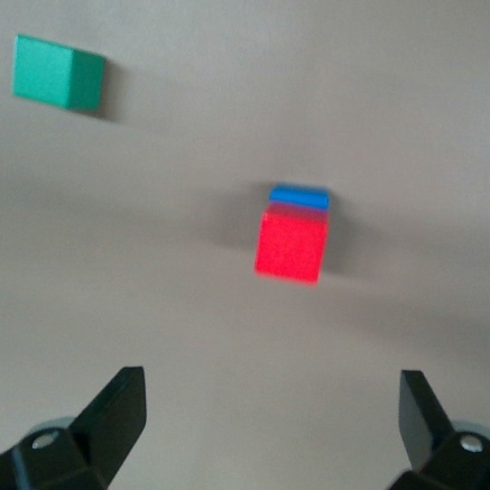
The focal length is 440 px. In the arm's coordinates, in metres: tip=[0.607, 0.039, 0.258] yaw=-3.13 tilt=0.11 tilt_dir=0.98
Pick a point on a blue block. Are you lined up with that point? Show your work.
Blue block: pixel (311, 197)
Spot straight below the gripper: (302, 259)
Error right in the image ~ 0.004 m
Error up in the image ~ 0.037 m
Image right, in the arm's axes = (cos(yaw), sin(yaw)) = (cos(-3.13), sin(-3.13)) = (-1.000, -0.012)
Image up, in the arm's axes = (-sin(yaw), cos(yaw)) = (0.012, -1.000)
Move = error right * image right + error up * image up = 0.004 * (-1.000, -0.012) + 0.037 * (0.012, -1.000) = (-0.004, -0.037) m
Target = tip + move = (0.607, 0.039) + (-0.004, -0.037) = (0.603, 0.002) m
Length of the move = sqrt((-0.004)**2 + (-0.037)**2) = 0.037 m
Lined up (within 0.02 m)? 0.037 >= 0.02, so no
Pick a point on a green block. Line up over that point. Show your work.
Green block: pixel (54, 74)
Spot straight below the gripper: (302, 259)
Error right in the image ~ -0.202 m
Error up in the image ~ 0.139 m
Image right, in the arm's axes = (cos(yaw), sin(yaw)) = (cos(-3.13), sin(-3.13)) = (-1.000, -0.012)
Image up, in the arm's axes = (-sin(yaw), cos(yaw)) = (0.012, -1.000)
Move = error right * image right + error up * image up = -0.202 * (-1.000, -0.012) + 0.139 * (0.012, -1.000) = (0.204, -0.137) m
Target = tip + move = (0.607, 0.039) + (0.204, -0.137) = (0.811, -0.098) m
Length of the move = sqrt(0.204**2 + (-0.137)**2) = 0.246 m
Lined up already (within 0.02 m)? 0.246 >= 0.02, so no
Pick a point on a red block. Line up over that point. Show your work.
Red block: pixel (294, 231)
Spot straight below the gripper: (302, 259)
Error right in the image ~ -0.006 m
Error up in the image ~ 0.021 m
Image right, in the arm's axes = (cos(yaw), sin(yaw)) = (cos(-3.13), sin(-3.13)) = (-1.000, -0.012)
Image up, in the arm's axes = (-sin(yaw), cos(yaw)) = (0.012, -1.000)
Move = error right * image right + error up * image up = -0.006 * (-1.000, -0.012) + 0.021 * (0.012, -1.000) = (0.006, -0.021) m
Target = tip + move = (0.607, 0.039) + (0.006, -0.021) = (0.613, 0.018) m
Length of the move = sqrt(0.006**2 + (-0.021)**2) = 0.022 m
Lined up already (within 0.02 m)? 0.022 >= 0.02, so no
